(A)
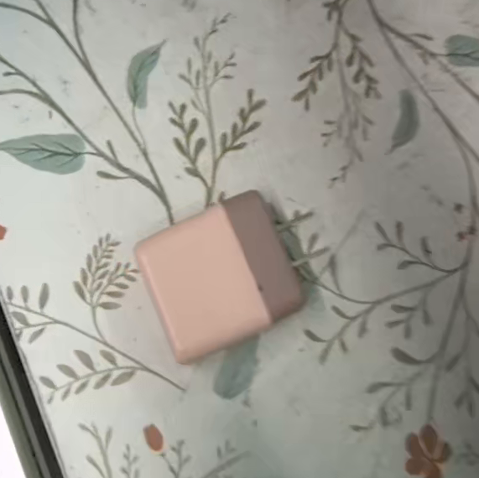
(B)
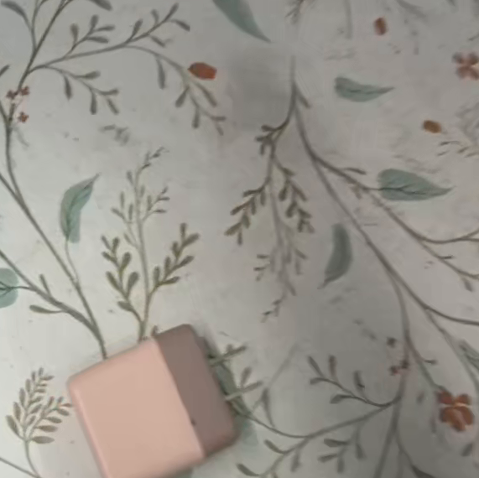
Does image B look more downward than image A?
No.
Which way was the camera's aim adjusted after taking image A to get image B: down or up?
Up.
